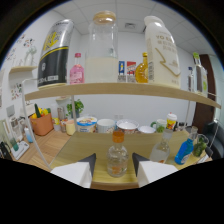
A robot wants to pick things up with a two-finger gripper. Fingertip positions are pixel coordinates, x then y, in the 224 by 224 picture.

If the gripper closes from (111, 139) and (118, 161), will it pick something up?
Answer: Yes

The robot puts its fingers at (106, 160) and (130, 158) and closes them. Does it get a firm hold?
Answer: No

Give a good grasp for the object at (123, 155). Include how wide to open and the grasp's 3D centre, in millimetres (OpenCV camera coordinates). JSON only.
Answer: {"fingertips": [[102, 150], [133, 147]], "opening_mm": 53, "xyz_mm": [11, 60, 132]}

